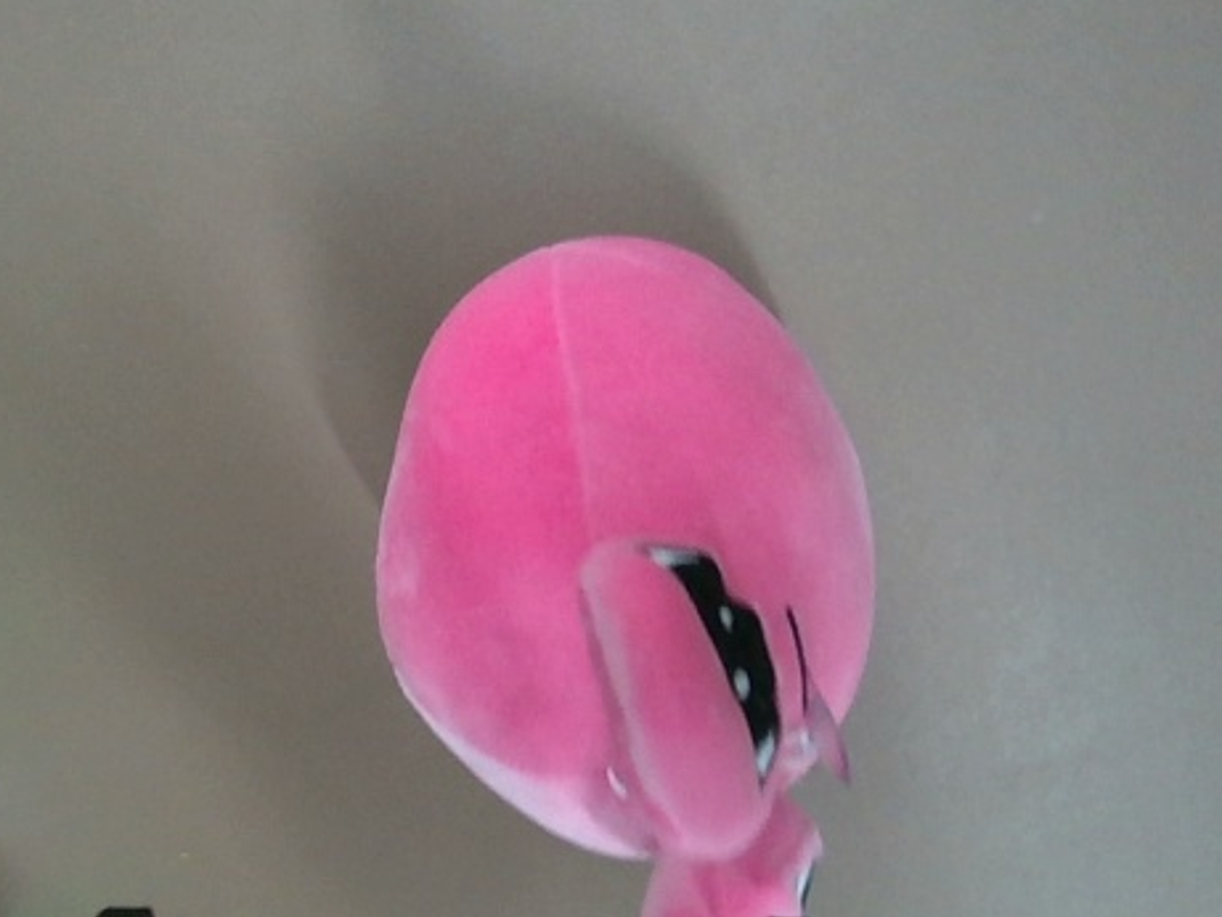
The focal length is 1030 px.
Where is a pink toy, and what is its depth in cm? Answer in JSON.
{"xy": [626, 587], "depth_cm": 19.2}
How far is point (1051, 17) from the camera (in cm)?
28.6
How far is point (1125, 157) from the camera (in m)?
0.299
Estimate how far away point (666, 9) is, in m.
0.299
